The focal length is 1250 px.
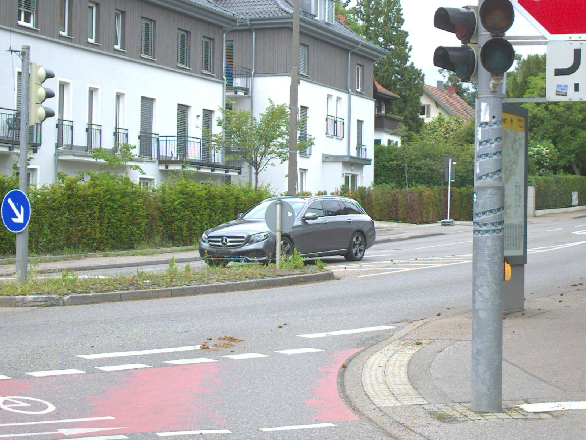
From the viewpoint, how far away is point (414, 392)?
10.0 metres

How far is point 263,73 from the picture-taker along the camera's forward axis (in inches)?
2351

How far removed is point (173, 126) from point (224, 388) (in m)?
39.5

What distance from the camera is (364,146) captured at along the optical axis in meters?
66.8

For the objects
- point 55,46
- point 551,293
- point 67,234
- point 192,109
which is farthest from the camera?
point 192,109

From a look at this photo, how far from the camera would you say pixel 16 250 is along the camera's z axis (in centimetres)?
3104

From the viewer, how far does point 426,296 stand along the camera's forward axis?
19366 mm

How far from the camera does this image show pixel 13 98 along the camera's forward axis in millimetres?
39876

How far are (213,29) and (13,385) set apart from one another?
4342 cm

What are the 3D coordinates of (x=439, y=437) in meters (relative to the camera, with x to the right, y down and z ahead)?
(0.96, 1.41, 8.22)

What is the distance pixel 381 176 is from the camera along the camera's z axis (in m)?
69.4

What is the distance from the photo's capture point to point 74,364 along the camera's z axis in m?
11.3

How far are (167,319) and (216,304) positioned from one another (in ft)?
6.97

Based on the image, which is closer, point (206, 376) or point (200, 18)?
point (206, 376)

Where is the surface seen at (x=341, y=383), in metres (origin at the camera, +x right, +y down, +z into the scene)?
(0.41, 1.38, 10.64)

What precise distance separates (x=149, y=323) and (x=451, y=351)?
160 inches

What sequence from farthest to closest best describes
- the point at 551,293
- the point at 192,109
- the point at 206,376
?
the point at 192,109 > the point at 551,293 > the point at 206,376

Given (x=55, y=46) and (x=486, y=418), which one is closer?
(x=486, y=418)

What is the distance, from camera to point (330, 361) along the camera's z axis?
12.0 metres

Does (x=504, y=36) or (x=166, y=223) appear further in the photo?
(x=166, y=223)

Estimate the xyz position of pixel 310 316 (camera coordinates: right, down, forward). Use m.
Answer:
(0.22, 1.22, 15.86)

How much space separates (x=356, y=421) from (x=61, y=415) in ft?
6.84

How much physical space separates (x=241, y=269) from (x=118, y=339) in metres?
8.44
